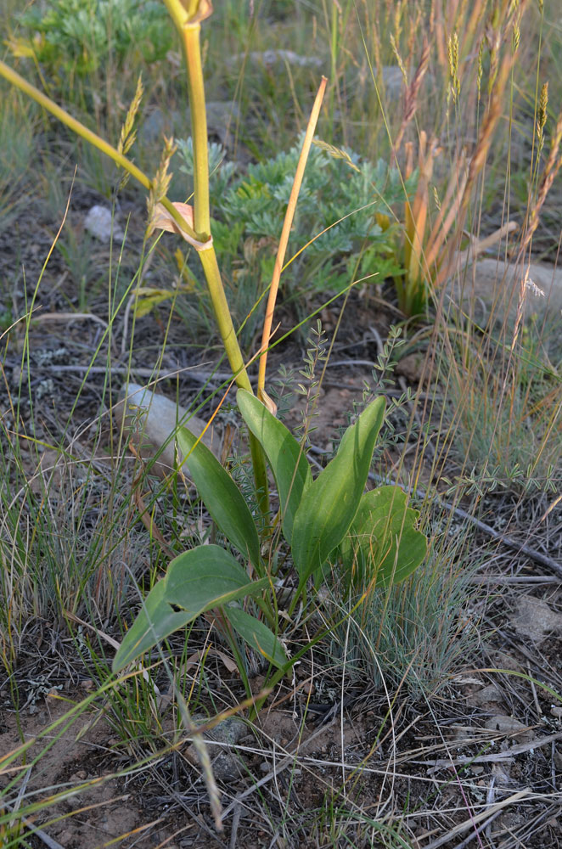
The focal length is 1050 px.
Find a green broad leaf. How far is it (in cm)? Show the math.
Pixel: (335, 493)
Opposite edges: (300, 581), (381, 398)
Apparent span = sqrt((381 - 300)^2 + (581 - 398)^2) = 200 px
Actual span ≈ 11.9 cm
Depth = focal length * actual span / apparent span = 1050 * 11.9 / 200 = 62.5 cm
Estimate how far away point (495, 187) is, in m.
1.214
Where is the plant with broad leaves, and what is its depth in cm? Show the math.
Pixel: (304, 529)
Opposite edges: (113, 664), (383, 417)
Apparent span = sqrt((383 - 113)^2 + (664 - 417)^2) = 366 px
Actual span ≈ 22.0 cm
Depth = focal length * actual span / apparent span = 1050 * 22.0 / 366 = 63.1 cm
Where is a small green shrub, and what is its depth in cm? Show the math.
Pixel: (317, 212)
Opposite edges: (182, 170), (396, 229)
Apparent span = sqrt((396 - 182)^2 + (229 - 170)^2) = 222 px
Actual span ≈ 19.9 cm
Depth = focal length * actual span / apparent span = 1050 * 19.9 / 222 = 94.1 cm
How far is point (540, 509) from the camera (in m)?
0.802
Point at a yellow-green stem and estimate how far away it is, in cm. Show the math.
Pixel: (205, 233)
Opposite edges: (171, 0), (264, 514)
Apparent span = sqrt((264 - 171)^2 + (514 - 0)^2) = 522 px
Actual span ≈ 28.9 cm
Depth = focal length * actual span / apparent span = 1050 * 28.9 / 522 = 58.1 cm
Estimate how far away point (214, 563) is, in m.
0.597
